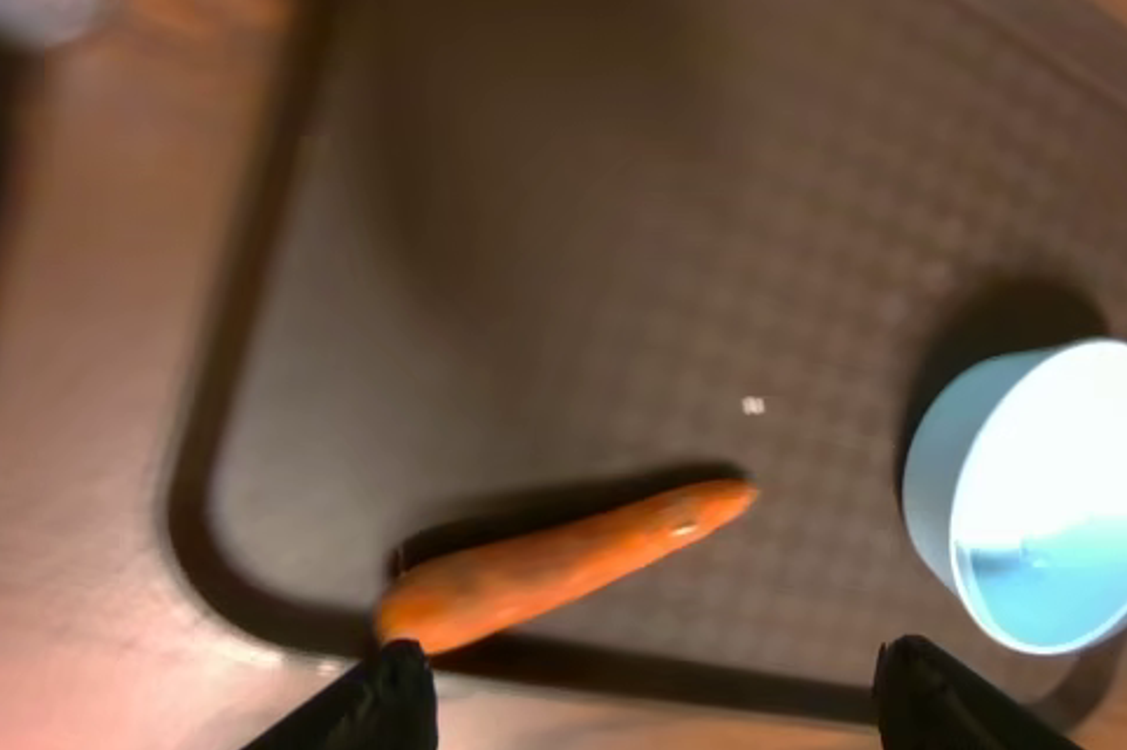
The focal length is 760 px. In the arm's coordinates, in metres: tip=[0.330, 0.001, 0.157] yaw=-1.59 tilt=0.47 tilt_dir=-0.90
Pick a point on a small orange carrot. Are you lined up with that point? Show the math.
Small orange carrot: pixel (486, 587)
Going straight down, the gripper lands at: (462, 435)
Error right in the picture ≈ 0.002 m
Error up in the picture ≈ -0.042 m
Picture right, in the arm's axes = (cos(yaw), sin(yaw)) = (cos(-1.59), sin(-1.59)) = (-0.019, -1.000)
Picture up, in the arm's axes = (-sin(yaw), cos(yaw)) = (1.000, -0.019)
Move = error right × picture right + error up × picture up = 0.002 × (-0.019, -1.000) + (-0.042) × (1.000, -0.019) = (-0.042, -0.001) m
New position = tip + move = (0.330, 0.001) + (-0.042, -0.001) = (0.288, 0.000) m
Length of the move = √((-0.042)² + (-0.001)²) = 0.042 m
Lined up (within 0.02 m)? 0.042 ≥ 0.02, so no
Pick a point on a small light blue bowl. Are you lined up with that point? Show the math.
Small light blue bowl: pixel (1053, 465)
Going straight down, the gripper lands at: (462, 435)
Error right in the picture ≈ 0.246 m
Error up in the picture ≈ -0.025 m
Picture right, in the arm's axes = (cos(yaw), sin(yaw)) = (cos(-1.59), sin(-1.59)) = (-0.019, -1.000)
Picture up, in the arm's axes = (-sin(yaw), cos(yaw)) = (1.000, -0.019)
Move = error right × picture right + error up × picture up = 0.246 × (-0.019, -1.000) + (-0.025) × (1.000, -0.019) = (-0.030, -0.246) m
New position = tip + move = (0.330, 0.001) + (-0.030, -0.246) = (0.300, -0.245) m
Length of the move = √((-0.030)² + (-0.246)²) = 0.248 m
Lined up (within 0.02 m)? 0.248 ≥ 0.02, so no
